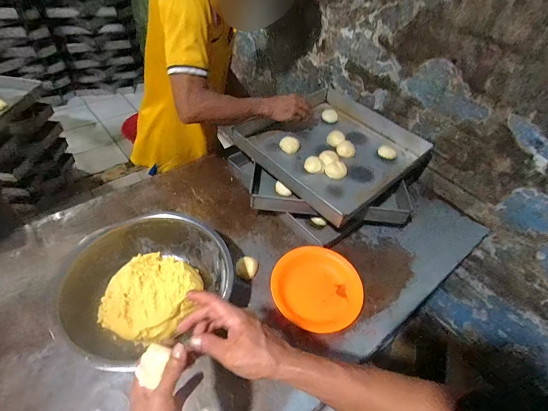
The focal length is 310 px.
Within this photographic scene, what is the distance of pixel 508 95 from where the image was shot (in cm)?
80.8

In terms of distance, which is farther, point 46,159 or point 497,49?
point 46,159

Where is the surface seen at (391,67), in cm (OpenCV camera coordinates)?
(39.8, -46.6, 105.0)

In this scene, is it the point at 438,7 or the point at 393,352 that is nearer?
the point at 438,7

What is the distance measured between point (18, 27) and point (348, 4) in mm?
2235

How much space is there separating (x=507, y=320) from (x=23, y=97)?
8.158 ft

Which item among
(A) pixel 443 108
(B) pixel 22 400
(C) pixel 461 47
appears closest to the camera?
(B) pixel 22 400

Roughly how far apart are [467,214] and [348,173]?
465 mm

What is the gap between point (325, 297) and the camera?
78.4cm

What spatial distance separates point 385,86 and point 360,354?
0.880 meters

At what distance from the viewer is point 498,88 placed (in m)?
0.823

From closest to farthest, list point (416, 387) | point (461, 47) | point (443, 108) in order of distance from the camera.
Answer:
point (416, 387) < point (461, 47) < point (443, 108)

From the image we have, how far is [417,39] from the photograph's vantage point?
94.8cm

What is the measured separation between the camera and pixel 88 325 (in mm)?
631

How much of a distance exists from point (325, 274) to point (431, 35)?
761 mm

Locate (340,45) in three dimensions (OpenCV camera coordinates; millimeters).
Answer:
(249, -599, 1167)

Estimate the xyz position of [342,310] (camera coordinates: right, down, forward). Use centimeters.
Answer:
(17.2, 26.3, 77.5)

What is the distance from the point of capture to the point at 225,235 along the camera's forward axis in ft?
2.963

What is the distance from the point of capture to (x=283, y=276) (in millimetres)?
774

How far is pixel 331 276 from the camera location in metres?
0.810

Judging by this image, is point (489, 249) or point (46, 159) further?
point (46, 159)

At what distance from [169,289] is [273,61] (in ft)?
4.081

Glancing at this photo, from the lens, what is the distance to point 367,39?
1061mm
